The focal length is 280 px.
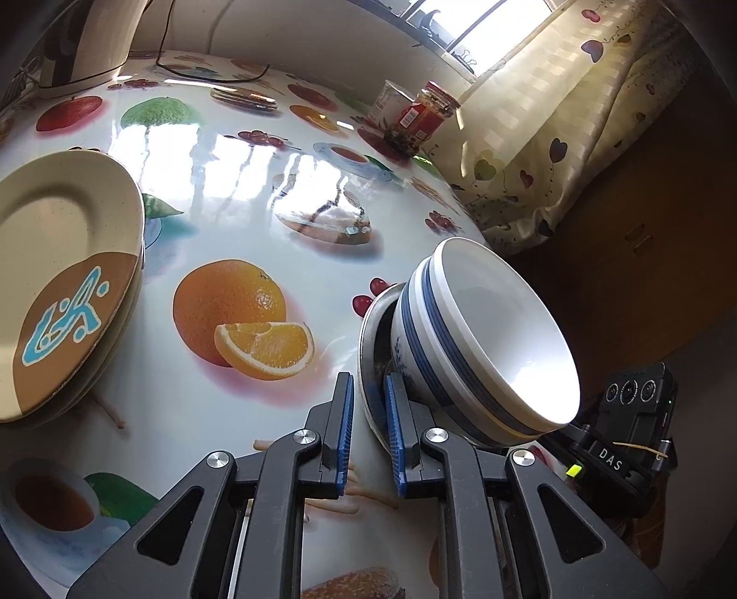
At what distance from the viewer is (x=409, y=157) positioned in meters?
0.43

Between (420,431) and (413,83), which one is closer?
(420,431)

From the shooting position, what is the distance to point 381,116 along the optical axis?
42.0cm

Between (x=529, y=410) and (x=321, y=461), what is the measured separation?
2.85 inches

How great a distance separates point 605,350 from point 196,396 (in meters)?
1.13

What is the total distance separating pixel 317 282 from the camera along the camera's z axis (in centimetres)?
18.2

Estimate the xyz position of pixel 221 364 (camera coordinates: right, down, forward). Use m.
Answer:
(-0.069, 0.027, 0.121)

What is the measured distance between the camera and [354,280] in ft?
0.66

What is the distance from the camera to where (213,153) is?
0.600ft

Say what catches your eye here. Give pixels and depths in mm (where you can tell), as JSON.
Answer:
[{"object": "metal plate", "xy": [368, 349], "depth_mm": 126}, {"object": "red-labelled jar", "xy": [425, 115], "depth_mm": 352}, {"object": "white cup", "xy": [392, 99], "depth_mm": 390}, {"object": "fruit-print table", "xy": [240, 194], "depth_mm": 179}, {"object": "curtain", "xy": [575, 115]}]

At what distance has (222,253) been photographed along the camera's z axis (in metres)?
0.15

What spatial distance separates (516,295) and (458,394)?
9.6 cm

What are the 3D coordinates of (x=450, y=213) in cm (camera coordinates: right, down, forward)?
(12.5, -14.1, 39.0)

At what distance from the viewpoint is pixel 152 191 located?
135mm

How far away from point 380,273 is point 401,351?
0.12 metres

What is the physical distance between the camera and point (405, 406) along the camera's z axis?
0.09 metres

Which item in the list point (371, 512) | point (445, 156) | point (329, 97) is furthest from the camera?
point (445, 156)

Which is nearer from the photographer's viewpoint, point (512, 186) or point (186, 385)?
point (186, 385)
